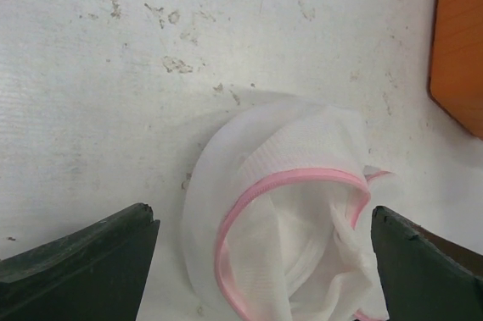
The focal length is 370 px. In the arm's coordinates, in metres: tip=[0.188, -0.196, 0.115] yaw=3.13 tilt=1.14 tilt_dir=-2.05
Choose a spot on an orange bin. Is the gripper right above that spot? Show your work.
Orange bin: at (472, 81)
Spot straight below the gripper: (227, 209)
Error right in the image ≈ 0.372 m
Error up in the image ≈ 0.142 m
Image right, in the arm's axes = (cos(yaw), sin(yaw)) = (cos(3.13), sin(3.13)) = (-1.000, 0.012)
Image up, in the arm's axes = (-sin(yaw), cos(yaw)) = (-0.012, -1.000)
Move = error right · image right + error up · image up = 0.372 · (-1.000, 0.012) + 0.142 · (-0.012, -1.000) = (-0.374, -0.138) m
Goal = tip + move = (0.188, -0.196) + (-0.374, -0.138) = (-0.186, -0.334) m
Length of the move = √((-0.374)² + (-0.138)²) = 0.399 m
Lined up (within 0.02 m)? 0.399 ≥ 0.02, so no
